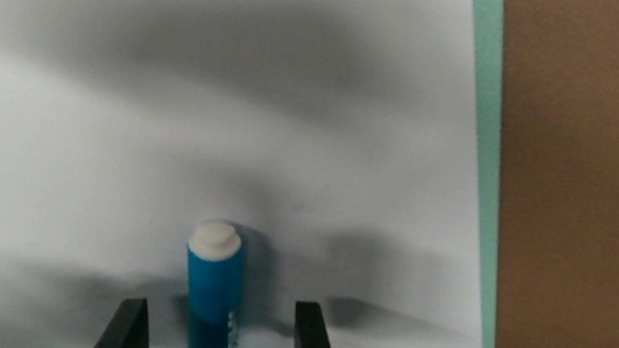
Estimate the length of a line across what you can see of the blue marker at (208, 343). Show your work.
Physical size ≈ 1.4 cm
Endpoints: (190, 343), (236, 343)
Apparent size = 236 - 190 = 46 px
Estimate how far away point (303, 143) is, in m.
0.150
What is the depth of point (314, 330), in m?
0.137
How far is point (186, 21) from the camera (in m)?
0.140
